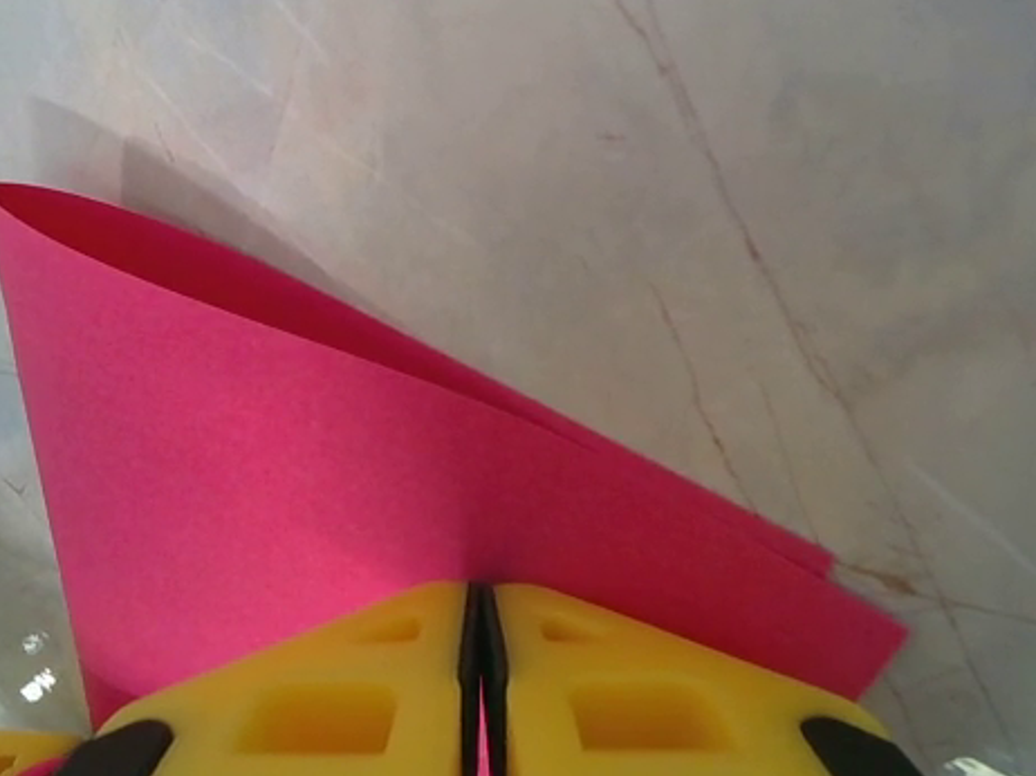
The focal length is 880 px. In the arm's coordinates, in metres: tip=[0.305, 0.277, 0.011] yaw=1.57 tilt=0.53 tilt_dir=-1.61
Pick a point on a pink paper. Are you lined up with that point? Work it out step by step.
Pink paper: at (263, 460)
Going straight down, the gripper lands at: (489, 619)
Gap right in the image ~ -0.027 m
Gap up in the image ~ 0.014 m
Image right, in the arm's axes = (cos(yaw), sin(yaw)) = (cos(1.57), sin(1.57)) = (0.001, 1.000)
Image up, in the arm's axes = (-sin(yaw), cos(yaw)) = (-1.000, 0.001)
Move = gap right * image right + gap up * image up = -0.027 * (0.001, 1.000) + 0.014 * (-1.000, 0.001) = (-0.014, -0.027) m
Goal = tip + move = (0.305, 0.277) + (-0.014, -0.027) = (0.291, 0.250) m
Distance to move = sqrt((-0.014)**2 + (-0.027)**2) = 0.030 m
Lined up (within 0.02 m)? 0.030 >= 0.02, so no
